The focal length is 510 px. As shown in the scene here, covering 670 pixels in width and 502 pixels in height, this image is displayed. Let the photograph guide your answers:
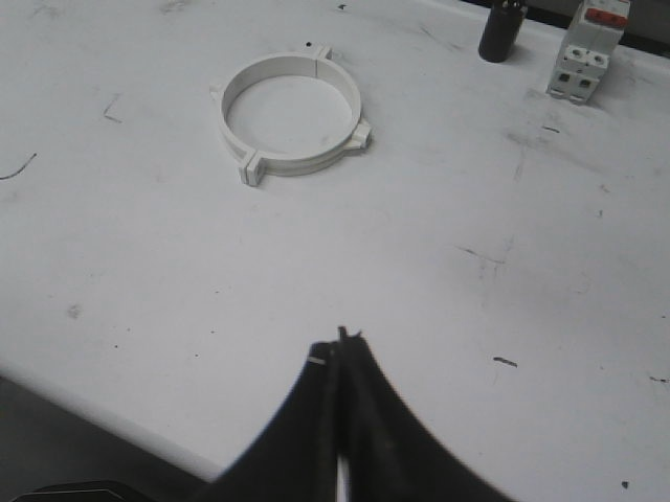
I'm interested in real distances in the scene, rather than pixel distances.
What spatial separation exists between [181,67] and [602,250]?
387 mm

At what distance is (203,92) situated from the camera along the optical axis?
18.10 inches

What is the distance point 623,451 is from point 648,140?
262 millimetres

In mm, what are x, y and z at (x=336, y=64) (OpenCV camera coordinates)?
(4, -153, 451)

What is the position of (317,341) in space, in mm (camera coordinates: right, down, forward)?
(-10, 69, 347)

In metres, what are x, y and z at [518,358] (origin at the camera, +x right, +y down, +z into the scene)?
(0.124, 0.079, 0.344)

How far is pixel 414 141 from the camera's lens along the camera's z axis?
1.433ft

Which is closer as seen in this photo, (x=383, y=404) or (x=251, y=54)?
(x=383, y=404)

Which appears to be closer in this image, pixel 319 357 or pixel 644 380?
pixel 319 357

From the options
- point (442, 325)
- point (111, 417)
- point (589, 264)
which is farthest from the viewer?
point (589, 264)

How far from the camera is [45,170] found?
0.41 meters

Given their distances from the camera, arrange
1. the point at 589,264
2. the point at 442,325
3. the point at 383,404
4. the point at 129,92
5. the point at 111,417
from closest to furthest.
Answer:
1. the point at 383,404
2. the point at 111,417
3. the point at 442,325
4. the point at 589,264
5. the point at 129,92

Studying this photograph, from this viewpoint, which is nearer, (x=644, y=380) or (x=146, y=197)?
(x=644, y=380)

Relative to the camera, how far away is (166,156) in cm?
42.3

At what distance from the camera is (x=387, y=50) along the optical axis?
1.613ft

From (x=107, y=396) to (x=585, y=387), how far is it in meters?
0.30

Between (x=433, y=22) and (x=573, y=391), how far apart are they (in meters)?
0.36

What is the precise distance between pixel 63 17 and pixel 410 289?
0.43 m

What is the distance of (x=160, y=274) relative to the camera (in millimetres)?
370

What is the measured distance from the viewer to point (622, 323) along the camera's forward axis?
0.36 meters

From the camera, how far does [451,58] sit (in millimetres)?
488

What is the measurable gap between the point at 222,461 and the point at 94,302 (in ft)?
0.46

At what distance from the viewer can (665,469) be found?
312 mm
